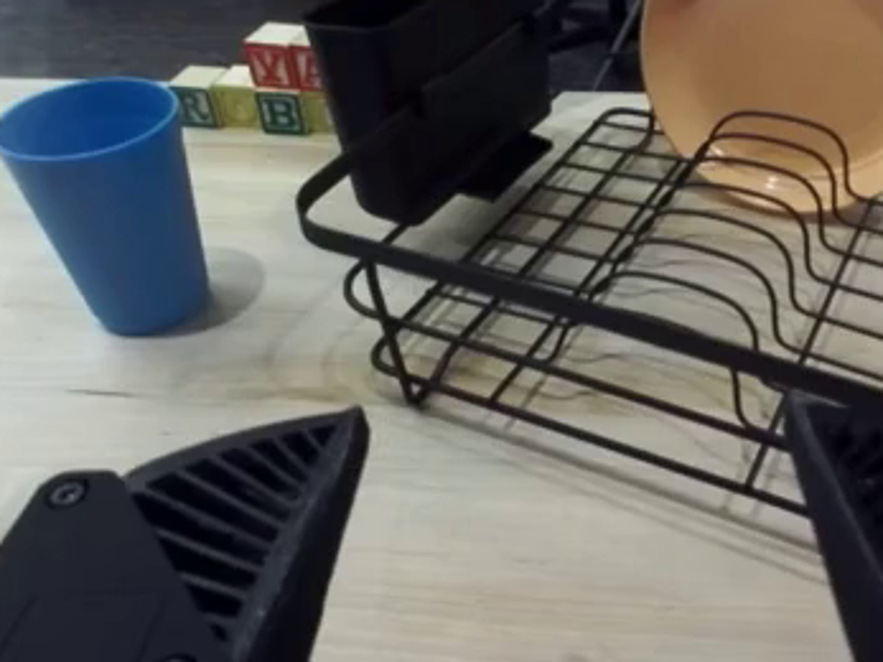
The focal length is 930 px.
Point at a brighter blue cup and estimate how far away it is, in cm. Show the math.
Pixel: (113, 199)
Opposite edges: (63, 85), (197, 316)
Size in pixels = √((197 - 63)² + (316 - 85)²) = 267 px
True size ≈ 12.1 cm
Depth = focal length · true size / size in pixels = 930 · 12.1 / 267 = 42.1 cm
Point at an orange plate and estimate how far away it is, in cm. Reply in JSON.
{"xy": [815, 36], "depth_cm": 49.8}
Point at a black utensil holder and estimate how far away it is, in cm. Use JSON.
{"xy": [418, 77], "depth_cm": 42.1}
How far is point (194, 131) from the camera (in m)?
0.612
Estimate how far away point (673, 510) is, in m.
0.365
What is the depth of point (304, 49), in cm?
57.2
